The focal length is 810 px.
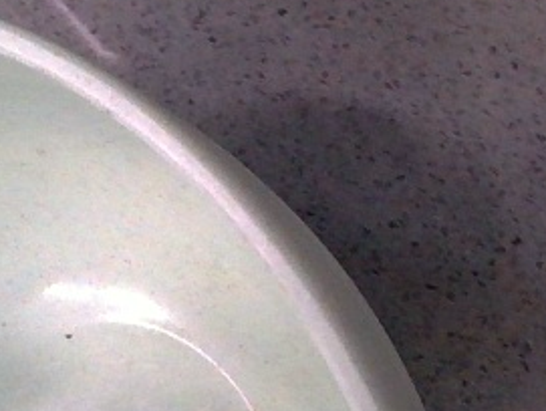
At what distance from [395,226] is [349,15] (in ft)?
0.24

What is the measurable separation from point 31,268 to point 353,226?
11.8 centimetres

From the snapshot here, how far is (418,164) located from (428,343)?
5.4 centimetres

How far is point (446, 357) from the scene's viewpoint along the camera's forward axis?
0.22 m

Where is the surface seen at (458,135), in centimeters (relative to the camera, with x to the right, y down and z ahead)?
(5.6, -2.1, 23.9)

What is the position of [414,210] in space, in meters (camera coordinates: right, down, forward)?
(0.042, 0.002, 0.236)

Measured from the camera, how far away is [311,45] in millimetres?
265

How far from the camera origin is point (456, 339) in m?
0.22

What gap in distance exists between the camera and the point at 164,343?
13.9 centimetres

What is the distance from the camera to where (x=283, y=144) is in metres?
0.26

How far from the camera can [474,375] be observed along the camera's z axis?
0.21m

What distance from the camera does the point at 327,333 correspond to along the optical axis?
2.76 inches

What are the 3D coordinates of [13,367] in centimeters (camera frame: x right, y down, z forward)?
(-4.7, 3.0, 14.9)

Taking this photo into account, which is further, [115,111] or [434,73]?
[434,73]

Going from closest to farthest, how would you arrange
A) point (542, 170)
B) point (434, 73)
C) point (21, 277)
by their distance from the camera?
point (21, 277) < point (542, 170) < point (434, 73)

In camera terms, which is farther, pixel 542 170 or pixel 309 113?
pixel 309 113

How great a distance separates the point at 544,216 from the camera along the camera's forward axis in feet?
0.73

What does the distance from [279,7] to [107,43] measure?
6.4cm

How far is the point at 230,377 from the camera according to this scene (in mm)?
134

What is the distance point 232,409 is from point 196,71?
0.540ft

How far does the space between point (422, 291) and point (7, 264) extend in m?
0.12

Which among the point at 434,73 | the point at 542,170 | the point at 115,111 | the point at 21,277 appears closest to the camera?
the point at 115,111
